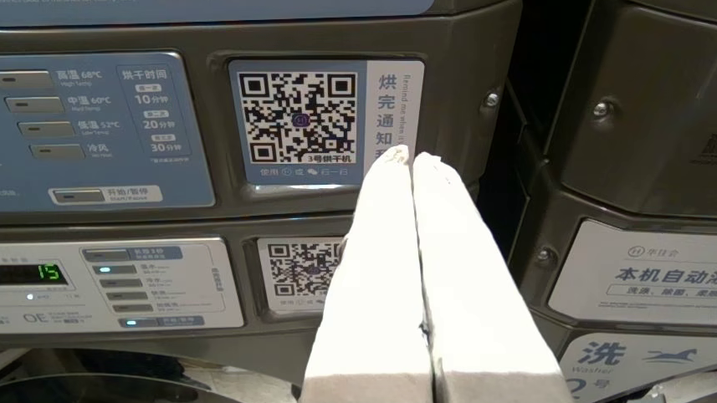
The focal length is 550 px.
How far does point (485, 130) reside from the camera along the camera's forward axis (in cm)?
34.1

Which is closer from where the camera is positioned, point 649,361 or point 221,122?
point 221,122

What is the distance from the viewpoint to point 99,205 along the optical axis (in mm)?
331

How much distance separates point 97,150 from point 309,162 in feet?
0.383

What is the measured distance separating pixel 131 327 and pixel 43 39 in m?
0.242

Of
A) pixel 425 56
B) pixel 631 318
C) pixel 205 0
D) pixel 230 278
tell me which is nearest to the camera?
pixel 205 0

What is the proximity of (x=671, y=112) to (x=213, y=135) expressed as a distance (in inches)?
9.94

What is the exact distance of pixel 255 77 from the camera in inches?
11.06

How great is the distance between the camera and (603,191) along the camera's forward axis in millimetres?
356

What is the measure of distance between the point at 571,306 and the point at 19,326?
1.408 feet

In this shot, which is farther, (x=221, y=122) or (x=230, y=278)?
(x=230, y=278)

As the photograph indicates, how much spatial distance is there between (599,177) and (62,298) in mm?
380

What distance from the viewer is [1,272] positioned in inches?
14.73

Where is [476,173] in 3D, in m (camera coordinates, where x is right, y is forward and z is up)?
(0.078, 0.366, 0.019)

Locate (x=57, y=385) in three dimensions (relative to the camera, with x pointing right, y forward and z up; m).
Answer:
(-0.305, 0.552, -0.187)

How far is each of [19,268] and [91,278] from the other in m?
0.046

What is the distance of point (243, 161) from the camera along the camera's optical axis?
0.319 meters

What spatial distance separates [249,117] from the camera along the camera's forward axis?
29.8 cm

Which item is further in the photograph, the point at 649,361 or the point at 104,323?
the point at 649,361

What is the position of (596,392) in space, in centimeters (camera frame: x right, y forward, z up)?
(23.0, 52.6, -18.4)

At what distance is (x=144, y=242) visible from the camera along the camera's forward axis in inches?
14.04

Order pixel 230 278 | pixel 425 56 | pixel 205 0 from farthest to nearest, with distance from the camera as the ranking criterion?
pixel 230 278
pixel 425 56
pixel 205 0

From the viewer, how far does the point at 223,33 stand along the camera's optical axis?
0.258 meters
